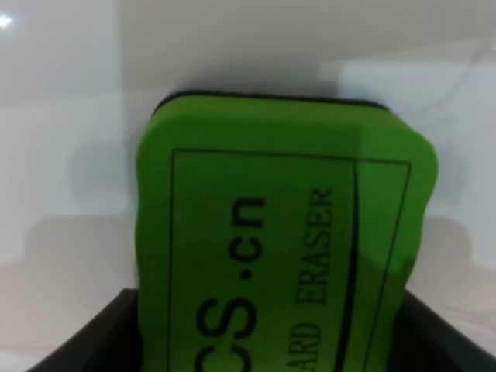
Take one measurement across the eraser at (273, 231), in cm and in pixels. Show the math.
Physical size ≈ 5.4 cm
Endpoints: (136, 230), (421, 233)
Apparent size = √((421 − 136)² + (233 − 230)²) = 285 px
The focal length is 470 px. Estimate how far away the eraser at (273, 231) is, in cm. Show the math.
Depth = focal length × physical size ÷ apparent size = 470 × 5.4 ÷ 285 = 8.9 cm
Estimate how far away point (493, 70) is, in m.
0.098
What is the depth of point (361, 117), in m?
0.088
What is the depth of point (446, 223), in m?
0.116
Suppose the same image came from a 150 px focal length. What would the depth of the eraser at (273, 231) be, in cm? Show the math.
Depth = focal length × physical size ÷ apparent size = 150 × 5.4 ÷ 285 = 2.8 cm
